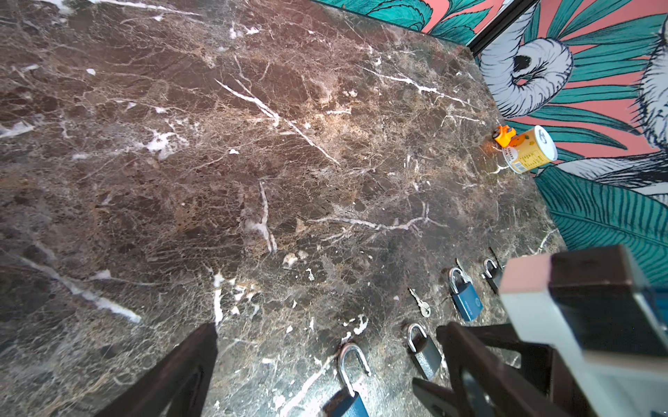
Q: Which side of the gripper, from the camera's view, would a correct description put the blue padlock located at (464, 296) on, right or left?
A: right
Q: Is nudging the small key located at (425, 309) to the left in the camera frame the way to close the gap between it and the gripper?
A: yes
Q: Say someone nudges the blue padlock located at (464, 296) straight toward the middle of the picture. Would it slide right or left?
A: left
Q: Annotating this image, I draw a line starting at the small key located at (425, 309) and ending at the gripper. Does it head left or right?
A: left
